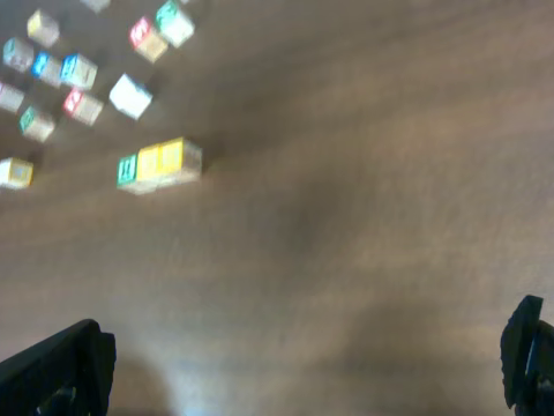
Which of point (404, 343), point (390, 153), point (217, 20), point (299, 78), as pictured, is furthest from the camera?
point (217, 20)

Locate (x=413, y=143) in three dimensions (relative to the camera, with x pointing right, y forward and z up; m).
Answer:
(0.109, 0.296, 0.051)

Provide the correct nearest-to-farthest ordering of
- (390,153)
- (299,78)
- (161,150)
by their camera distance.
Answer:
1. (390,153)
2. (299,78)
3. (161,150)

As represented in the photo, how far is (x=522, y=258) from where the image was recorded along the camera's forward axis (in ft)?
0.800

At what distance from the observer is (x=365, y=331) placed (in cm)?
28.2

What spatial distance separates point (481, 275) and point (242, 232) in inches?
7.95

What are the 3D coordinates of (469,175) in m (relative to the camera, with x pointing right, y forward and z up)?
(0.142, 0.271, 0.024)

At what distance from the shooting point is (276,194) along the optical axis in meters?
0.346

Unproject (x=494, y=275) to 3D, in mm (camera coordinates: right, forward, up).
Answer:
(148, 249, -46)

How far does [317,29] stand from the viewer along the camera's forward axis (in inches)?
14.42

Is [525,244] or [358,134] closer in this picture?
[525,244]

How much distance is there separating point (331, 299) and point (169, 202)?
0.209 m

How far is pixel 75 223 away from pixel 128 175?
0.435 ft

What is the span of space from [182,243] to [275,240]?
0.351 ft

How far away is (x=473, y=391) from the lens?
0.241m

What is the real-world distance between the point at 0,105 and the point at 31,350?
67.4 cm

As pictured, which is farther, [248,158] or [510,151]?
[248,158]

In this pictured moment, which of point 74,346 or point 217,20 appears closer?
point 74,346

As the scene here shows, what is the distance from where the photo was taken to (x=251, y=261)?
0.344 m

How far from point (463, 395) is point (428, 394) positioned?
0.022 meters

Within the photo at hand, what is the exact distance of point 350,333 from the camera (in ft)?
0.941

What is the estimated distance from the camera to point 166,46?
46.8cm

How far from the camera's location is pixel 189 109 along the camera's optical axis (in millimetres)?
425
